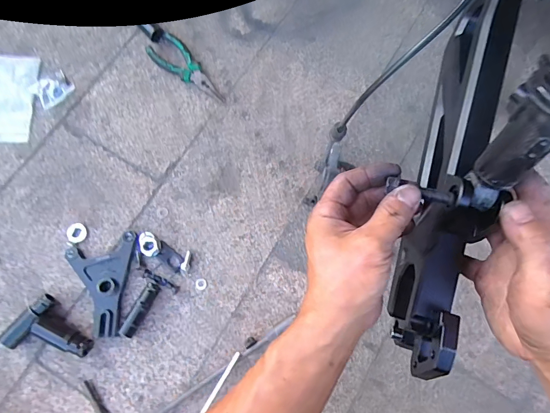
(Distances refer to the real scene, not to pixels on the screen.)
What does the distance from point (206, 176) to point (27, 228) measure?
27.4cm

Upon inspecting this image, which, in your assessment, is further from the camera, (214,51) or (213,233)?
(214,51)

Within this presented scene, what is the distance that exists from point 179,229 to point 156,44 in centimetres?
32.3

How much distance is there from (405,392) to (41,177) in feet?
2.041

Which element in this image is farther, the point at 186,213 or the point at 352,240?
the point at 186,213

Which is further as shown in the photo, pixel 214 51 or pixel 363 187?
pixel 214 51

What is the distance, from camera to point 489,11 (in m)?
0.317

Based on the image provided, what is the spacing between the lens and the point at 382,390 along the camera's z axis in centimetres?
50.7

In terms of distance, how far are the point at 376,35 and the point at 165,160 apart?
42.5 cm

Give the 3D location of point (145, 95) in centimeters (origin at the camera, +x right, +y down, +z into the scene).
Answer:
(-21.4, -18.3, 61.4)

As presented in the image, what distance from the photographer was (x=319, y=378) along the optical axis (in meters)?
0.258

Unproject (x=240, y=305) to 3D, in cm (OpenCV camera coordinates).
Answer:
(-4.9, 14.2, 53.2)

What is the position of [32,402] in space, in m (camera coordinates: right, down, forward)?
(-0.320, 0.258, 0.492)

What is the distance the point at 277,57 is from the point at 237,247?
33.1cm

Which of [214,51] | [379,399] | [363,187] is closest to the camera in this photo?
[363,187]

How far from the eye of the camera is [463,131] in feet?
1.000

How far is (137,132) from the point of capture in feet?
1.962

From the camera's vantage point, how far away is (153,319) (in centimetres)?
52.5

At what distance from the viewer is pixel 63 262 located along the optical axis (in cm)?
54.2

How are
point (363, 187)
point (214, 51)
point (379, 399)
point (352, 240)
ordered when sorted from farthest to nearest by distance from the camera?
point (214, 51)
point (379, 399)
point (363, 187)
point (352, 240)

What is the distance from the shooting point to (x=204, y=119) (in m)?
0.605

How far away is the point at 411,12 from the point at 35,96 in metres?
0.654

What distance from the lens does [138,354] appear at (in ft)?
1.687
